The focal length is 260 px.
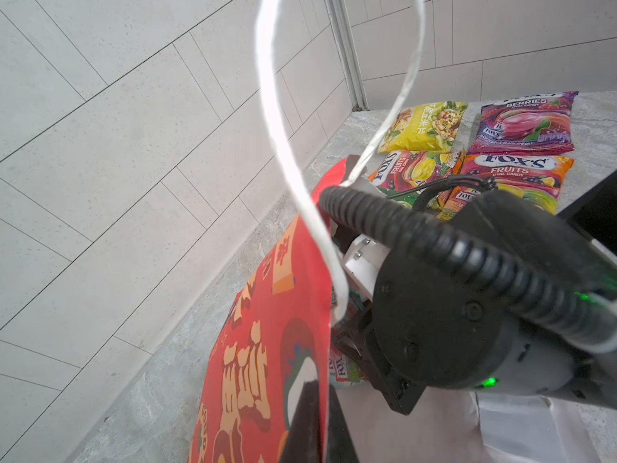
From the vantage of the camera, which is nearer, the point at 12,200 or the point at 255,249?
the point at 12,200

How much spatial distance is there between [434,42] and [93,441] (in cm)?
99.6

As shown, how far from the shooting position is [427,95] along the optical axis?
0.71 m

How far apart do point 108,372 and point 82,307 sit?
0.14 meters

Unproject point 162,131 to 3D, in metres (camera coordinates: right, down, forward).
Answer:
(-0.255, -0.162, 0.468)

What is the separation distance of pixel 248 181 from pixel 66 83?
0.31 metres

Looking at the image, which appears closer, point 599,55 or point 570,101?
point 570,101

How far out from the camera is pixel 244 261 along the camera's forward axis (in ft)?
1.77

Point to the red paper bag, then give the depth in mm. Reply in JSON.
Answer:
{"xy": [268, 361], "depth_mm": 111}

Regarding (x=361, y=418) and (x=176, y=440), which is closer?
(x=361, y=418)

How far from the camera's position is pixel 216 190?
557mm

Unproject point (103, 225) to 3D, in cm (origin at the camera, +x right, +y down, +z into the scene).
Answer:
(-33.8, -0.8, 43.7)

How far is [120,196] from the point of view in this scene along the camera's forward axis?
445 mm

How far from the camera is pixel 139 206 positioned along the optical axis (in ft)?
1.53

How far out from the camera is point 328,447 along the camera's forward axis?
0.06m

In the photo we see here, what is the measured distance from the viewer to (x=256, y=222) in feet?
2.03

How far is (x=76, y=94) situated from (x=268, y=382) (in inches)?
18.98

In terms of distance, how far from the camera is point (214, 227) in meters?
0.57
